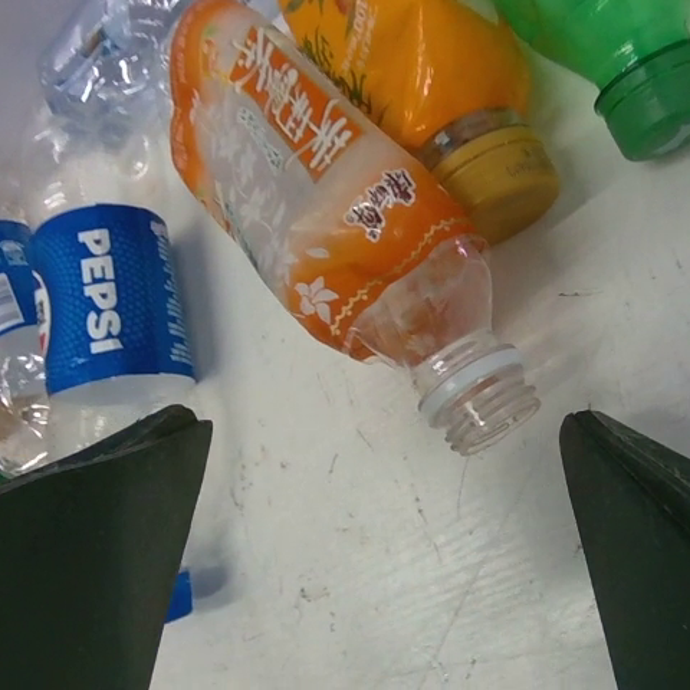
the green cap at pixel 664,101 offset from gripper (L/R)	2.9 inches right
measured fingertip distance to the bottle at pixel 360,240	1.9 inches
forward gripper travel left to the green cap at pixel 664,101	2.8 inches
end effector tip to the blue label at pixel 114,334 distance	5.8 inches
